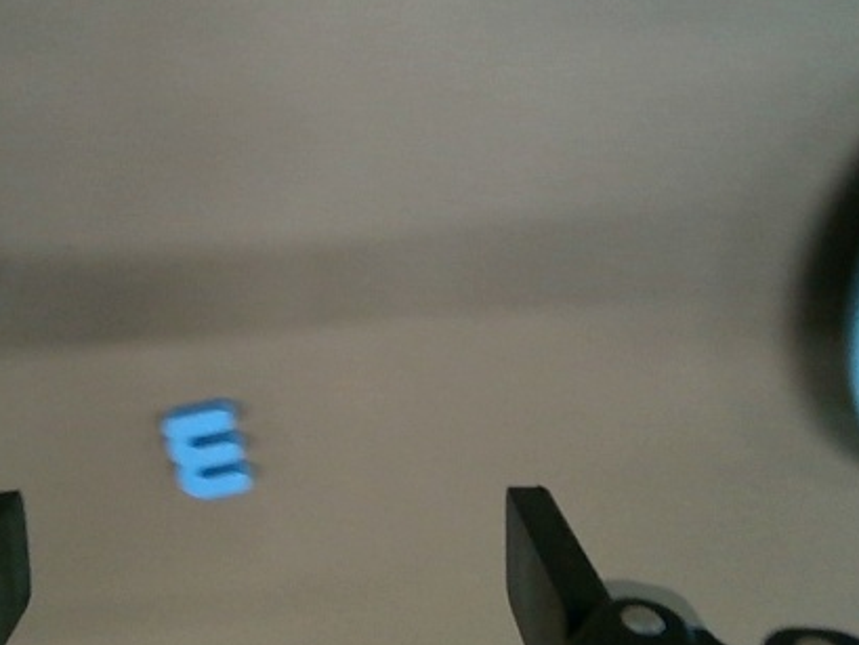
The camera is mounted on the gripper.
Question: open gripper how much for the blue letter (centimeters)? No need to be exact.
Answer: 3 cm

